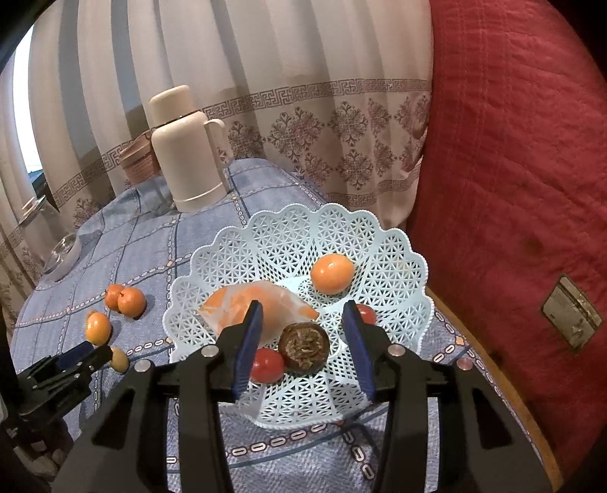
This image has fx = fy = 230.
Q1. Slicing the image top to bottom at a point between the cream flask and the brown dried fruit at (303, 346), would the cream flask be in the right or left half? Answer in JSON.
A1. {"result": "left"}

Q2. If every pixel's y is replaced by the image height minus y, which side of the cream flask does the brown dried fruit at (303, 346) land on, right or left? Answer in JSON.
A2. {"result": "right"}

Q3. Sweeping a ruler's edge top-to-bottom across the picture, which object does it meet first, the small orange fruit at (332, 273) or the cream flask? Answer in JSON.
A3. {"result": "the cream flask"}

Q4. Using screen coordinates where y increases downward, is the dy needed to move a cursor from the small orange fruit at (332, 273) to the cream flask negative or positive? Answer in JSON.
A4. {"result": "negative"}

